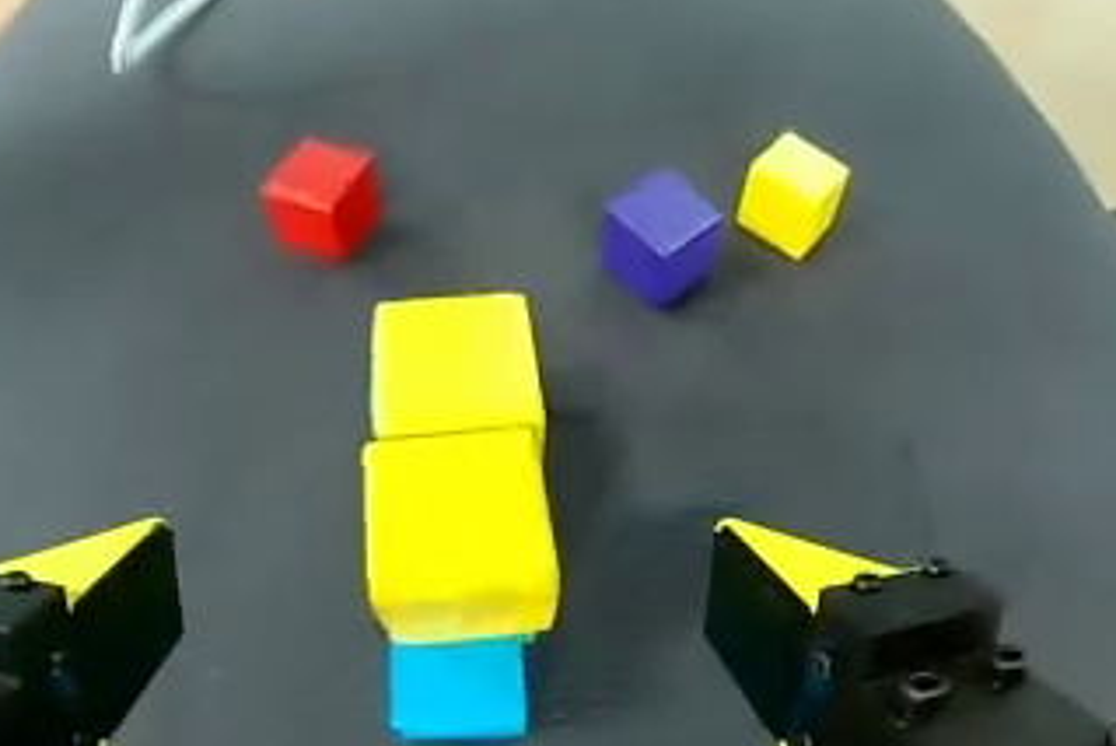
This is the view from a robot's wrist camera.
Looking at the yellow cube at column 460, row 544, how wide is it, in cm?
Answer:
3.0
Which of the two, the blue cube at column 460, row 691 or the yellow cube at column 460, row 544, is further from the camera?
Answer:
blue cube
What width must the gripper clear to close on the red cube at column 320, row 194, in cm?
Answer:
4.3
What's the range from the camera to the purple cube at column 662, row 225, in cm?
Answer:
24.2
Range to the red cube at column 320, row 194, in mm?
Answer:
260
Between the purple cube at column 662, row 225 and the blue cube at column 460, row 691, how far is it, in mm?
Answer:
159
